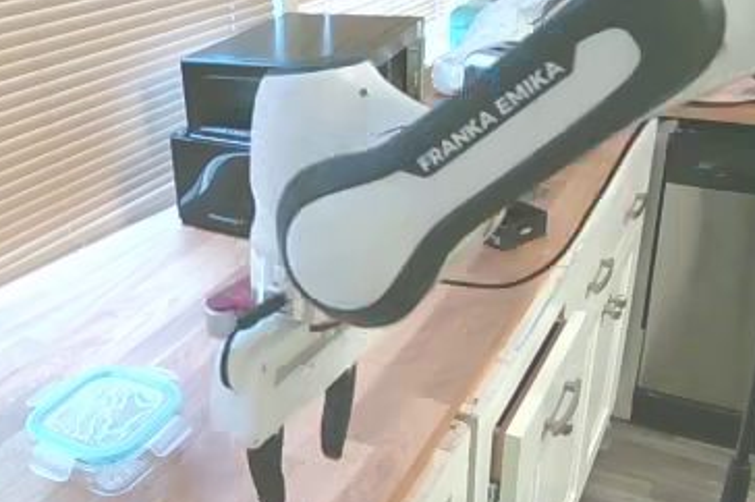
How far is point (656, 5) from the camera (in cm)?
35.4
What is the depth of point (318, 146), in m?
0.532
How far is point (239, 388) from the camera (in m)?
0.558
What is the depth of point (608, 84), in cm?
37.0
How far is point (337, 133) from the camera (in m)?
0.531
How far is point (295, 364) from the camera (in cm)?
59.9
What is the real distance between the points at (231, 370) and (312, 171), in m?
0.167
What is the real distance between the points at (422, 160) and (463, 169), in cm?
2.1
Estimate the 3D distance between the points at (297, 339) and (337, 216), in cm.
17.5
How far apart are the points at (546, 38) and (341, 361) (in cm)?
34.4
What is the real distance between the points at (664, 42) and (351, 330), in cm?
35.9
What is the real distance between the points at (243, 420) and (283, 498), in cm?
12.1
